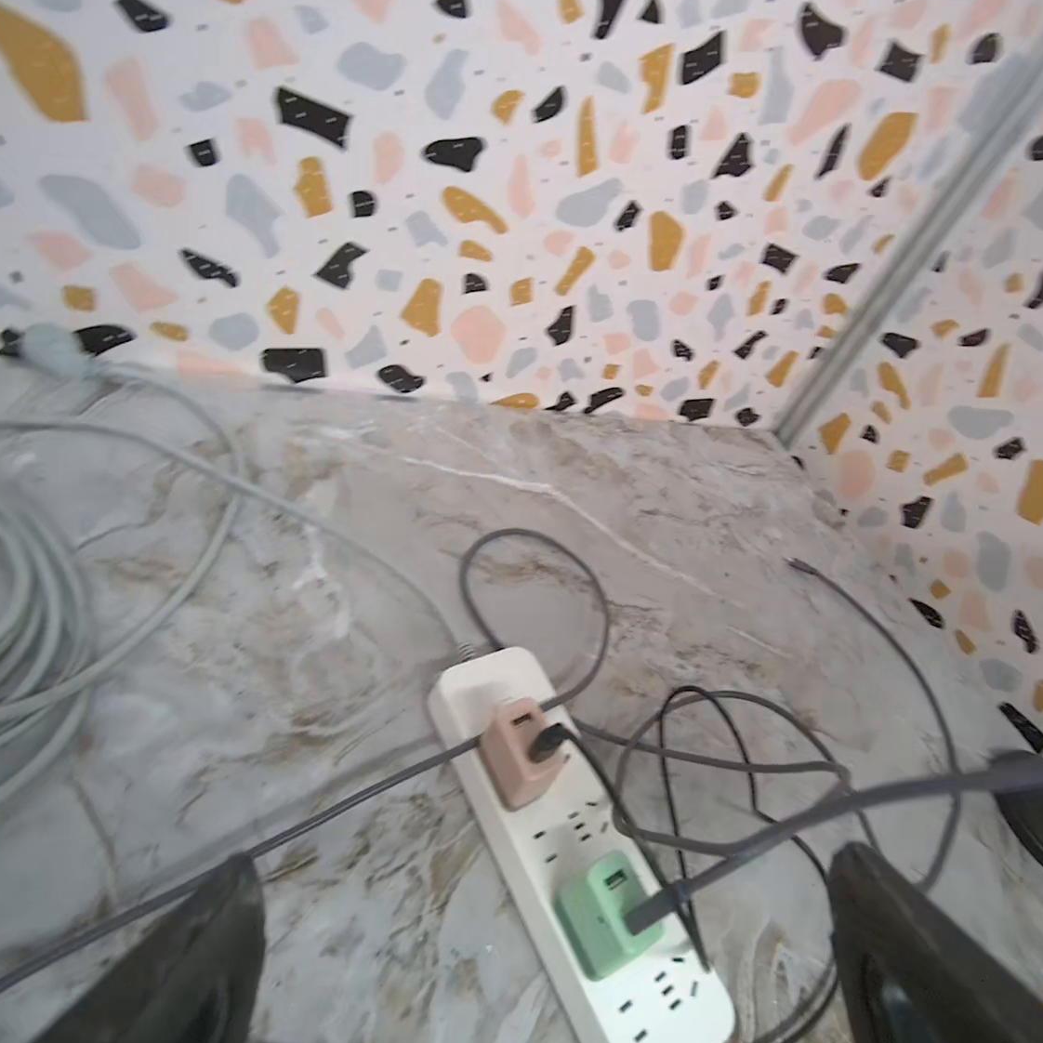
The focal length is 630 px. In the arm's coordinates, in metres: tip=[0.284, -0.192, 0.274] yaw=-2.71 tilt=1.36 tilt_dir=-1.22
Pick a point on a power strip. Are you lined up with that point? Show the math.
Power strip: at (657, 1013)
Going straight down, the gripper lands: below the image
Gap right in the image ≈ 0.151 m
Gap up in the image ≈ 0.053 m
Image right, in the arm's axes = (cos(yaw), sin(yaw)) = (cos(-2.71), sin(-2.71)) = (-0.908, -0.418)
Image up, in the arm's axes = (-sin(yaw), cos(yaw)) = (0.418, -0.908)
Move = gap right × image right + gap up × image up = 0.151 × (-0.908, -0.418) + 0.053 × (0.418, -0.908) = (-0.115, -0.111) m
Goal = tip + move = (0.284, -0.192) + (-0.115, -0.111) = (0.169, -0.303) m
Distance to move = √((-0.115)² + (-0.111)²) = 0.160 m
Lined up (within 0.02 m)? 0.160 ≥ 0.02, so no
